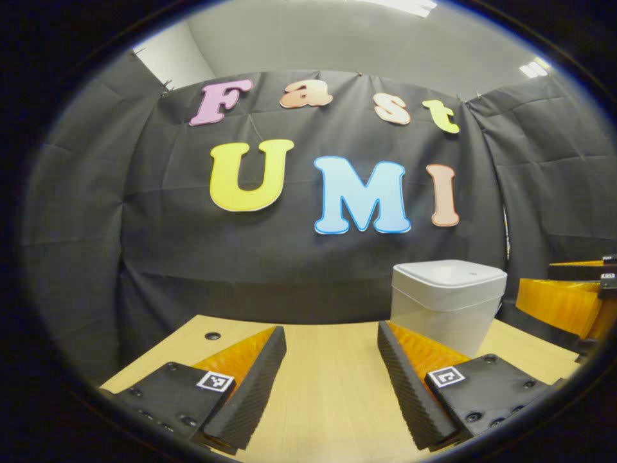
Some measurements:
> Please tell me the depth of the spot at (x=319, y=301) as seen from the camera. Measure in inches. Number only.
28.1
> How much distance separates the camera from the spot at (x=166, y=296) in inches? Number only.
28.9
> Give me the depth of the light wooden desktop at (x=328, y=366). Measure in inches. Number only.
17.2
> what depth is the spot at (x=293, y=206) at
Measure in inches. Number only.
28.1
> Depth ordering question: the spot at (x=347, y=110) in front of the white desktop bin at (x=447, y=308) relative to the camera?
No.
> How much distance separates the camera from the spot at (x=347, y=175) in inches? Number only.
27.9
> Need depth of the spot at (x=282, y=145) from the camera. Measure in inches. Number only.
28.2
> What distance is there between the white desktop bin at (x=447, y=308) and the light wooden desktop at (x=328, y=366) in inches? Number only.
14.2
